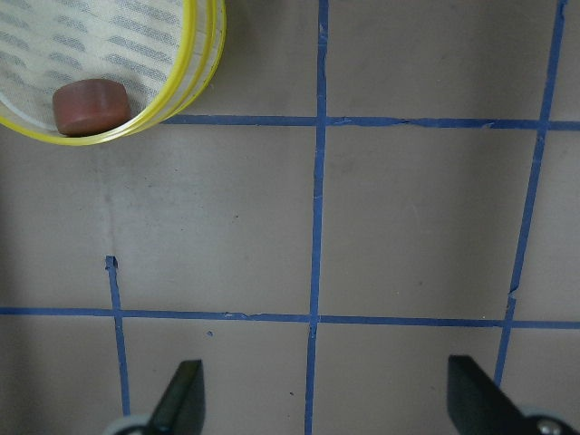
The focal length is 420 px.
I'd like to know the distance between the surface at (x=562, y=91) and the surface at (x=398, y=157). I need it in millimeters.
177
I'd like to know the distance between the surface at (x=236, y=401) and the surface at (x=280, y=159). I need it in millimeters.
326
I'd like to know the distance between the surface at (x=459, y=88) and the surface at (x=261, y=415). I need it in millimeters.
470
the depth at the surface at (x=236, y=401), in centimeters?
55.8
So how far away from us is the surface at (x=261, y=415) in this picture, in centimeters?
56.4
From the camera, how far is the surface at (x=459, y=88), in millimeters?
435
